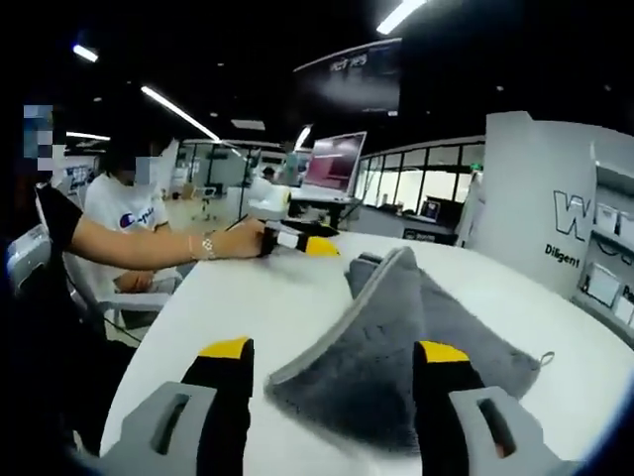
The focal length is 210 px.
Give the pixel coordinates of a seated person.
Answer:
[120, 213]

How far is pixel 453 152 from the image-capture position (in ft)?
11.218

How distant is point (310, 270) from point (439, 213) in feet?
8.179

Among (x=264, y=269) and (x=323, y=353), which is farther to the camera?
(x=264, y=269)

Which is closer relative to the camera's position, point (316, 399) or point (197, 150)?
point (316, 399)

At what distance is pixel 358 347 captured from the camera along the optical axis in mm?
186

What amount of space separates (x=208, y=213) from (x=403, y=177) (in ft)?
15.387

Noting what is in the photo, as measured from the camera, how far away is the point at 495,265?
76.3 centimetres

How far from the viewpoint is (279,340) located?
0.651 ft

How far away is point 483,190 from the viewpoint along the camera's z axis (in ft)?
7.108

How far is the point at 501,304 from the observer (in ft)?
1.149

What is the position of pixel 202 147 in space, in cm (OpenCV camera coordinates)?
(-335.8, -265.7, 434.3)

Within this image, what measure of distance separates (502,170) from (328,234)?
2.812m

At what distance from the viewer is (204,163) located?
4.481 meters

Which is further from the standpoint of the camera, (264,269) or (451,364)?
(264,269)

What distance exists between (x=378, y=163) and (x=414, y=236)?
426.6cm

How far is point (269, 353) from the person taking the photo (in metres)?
0.176

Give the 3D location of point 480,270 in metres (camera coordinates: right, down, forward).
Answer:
(0.553, 0.082, 0.621)
